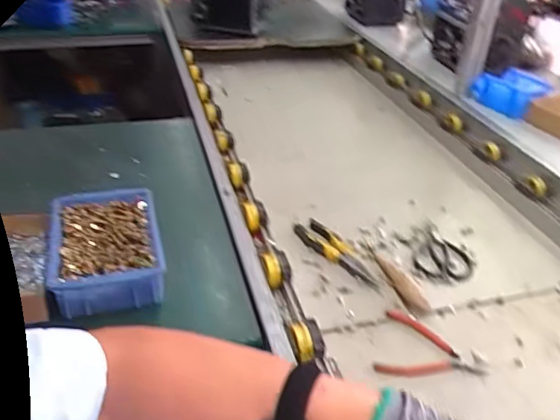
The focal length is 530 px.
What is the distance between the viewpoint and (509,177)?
105.5cm

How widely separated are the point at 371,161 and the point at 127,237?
1115 millimetres

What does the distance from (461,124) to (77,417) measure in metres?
1.126

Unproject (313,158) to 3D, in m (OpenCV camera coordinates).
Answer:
(0.111, -0.171, 1.772)

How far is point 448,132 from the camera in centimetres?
131.7

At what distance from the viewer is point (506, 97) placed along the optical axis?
119.2cm

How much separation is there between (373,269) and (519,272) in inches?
9.53

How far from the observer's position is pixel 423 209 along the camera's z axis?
3.338 feet

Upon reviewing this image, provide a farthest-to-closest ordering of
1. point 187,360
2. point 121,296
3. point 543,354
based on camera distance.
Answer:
point 543,354, point 121,296, point 187,360

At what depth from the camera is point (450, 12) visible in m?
1.466

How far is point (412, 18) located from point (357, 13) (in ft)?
0.689

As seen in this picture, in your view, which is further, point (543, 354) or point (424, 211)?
point (424, 211)

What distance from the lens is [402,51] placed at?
1716mm

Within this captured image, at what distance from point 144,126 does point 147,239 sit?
1.343ft

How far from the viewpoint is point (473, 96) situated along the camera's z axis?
1277mm

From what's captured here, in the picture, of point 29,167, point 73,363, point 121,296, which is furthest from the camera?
point 29,167

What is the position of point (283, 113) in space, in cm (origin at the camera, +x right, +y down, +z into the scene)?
(1.1, -31.1, 170.5)

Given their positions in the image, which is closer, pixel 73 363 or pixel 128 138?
pixel 73 363

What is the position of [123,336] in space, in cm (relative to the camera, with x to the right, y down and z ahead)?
(-11.5, 9.4, 39.1)

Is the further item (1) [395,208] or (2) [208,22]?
(2) [208,22]

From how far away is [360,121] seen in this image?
5.375 ft

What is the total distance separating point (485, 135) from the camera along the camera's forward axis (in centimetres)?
118.6

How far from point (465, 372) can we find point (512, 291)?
19.6 cm
